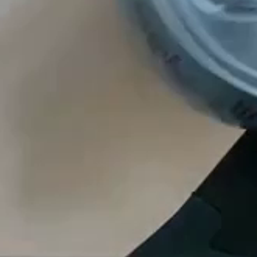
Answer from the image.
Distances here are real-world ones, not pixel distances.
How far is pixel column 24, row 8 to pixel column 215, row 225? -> 6.2 inches.
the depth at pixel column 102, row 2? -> 8.0 inches.
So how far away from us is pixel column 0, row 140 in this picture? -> 8.3 inches.
